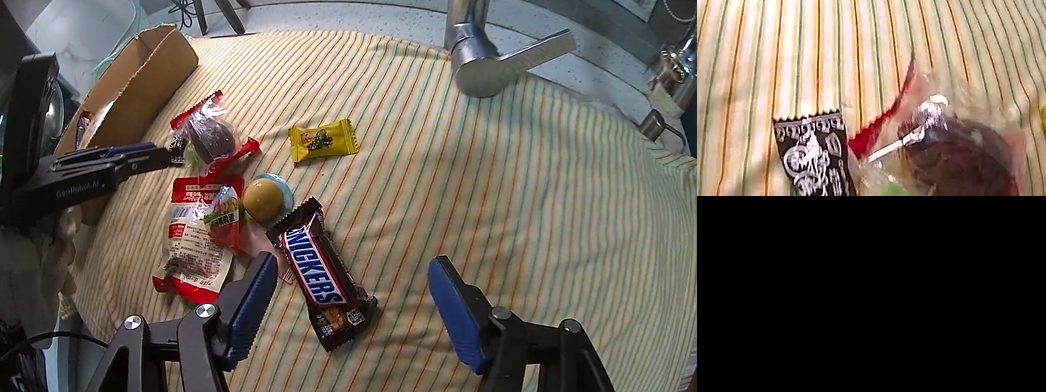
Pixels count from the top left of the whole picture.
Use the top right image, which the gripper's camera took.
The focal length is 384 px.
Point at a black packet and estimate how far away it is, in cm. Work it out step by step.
Pixel: (821, 178)
Edge pixels: (789, 184), (849, 169)
Size in the image = √((849 − 789)² + (184 − 169)²) = 62 px
Real size ≈ 2.3 cm
Depth = focal length × real size / size in the image = 384 × 2.3 / 62 = 14.2 cm
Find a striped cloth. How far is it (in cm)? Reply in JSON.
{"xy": [780, 17], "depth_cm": 18.1}
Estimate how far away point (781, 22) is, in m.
0.180
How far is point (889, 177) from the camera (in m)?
0.145
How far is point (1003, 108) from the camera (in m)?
0.183
